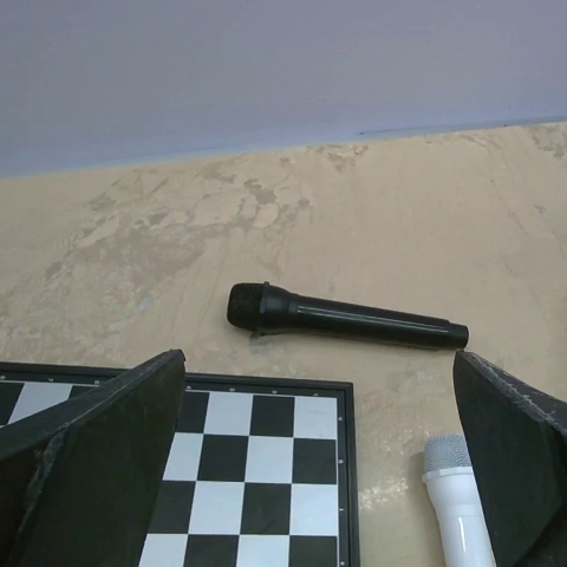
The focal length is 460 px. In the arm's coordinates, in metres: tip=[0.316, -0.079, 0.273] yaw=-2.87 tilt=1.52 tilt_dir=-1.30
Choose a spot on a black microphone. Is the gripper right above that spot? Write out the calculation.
Black microphone: at (260, 307)
Going straight down, the gripper lands at: (280, 523)
Gap right in the picture ≈ -0.033 m
Gap up in the picture ≈ 0.168 m
Picture right, in the arm's axes = (cos(yaw), sin(yaw)) = (cos(-2.87), sin(-2.87)) = (-0.963, -0.268)
Picture up, in the arm's axes = (-sin(yaw), cos(yaw)) = (0.268, -0.963)
Move = gap right · picture right + gap up · picture up = -0.033 · (-0.963, -0.268) + 0.168 · (0.268, -0.963) = (0.077, -0.153) m
Goal = tip + move = (0.316, -0.079) + (0.077, -0.153) = (0.393, -0.232) m
Distance to move = √(0.077² + (-0.153)²) = 0.171 m
Lined up (within 0.02 m)? 0.171 ≥ 0.02, so no
